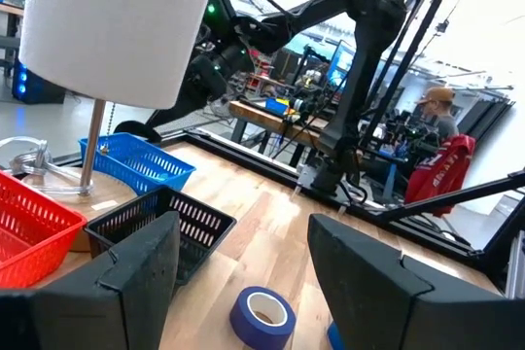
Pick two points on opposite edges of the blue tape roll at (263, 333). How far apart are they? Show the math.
Physical span ≈ 6.0 cm
Edge pixels: (234, 306), (291, 334)
Span in the image = √((291 - 234)² + (334 - 306)²) = 64 px
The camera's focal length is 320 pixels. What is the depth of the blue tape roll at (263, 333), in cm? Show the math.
Depth = focal length · physical span / span in the image = 320 · 6.0 / 64 = 30.0 cm
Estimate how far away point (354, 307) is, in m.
0.078
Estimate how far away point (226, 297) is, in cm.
35.8
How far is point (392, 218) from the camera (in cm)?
75.2
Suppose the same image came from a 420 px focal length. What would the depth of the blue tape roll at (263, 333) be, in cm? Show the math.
Depth = focal length · physical span / span in the image = 420 · 6.0 / 64 = 39.4 cm
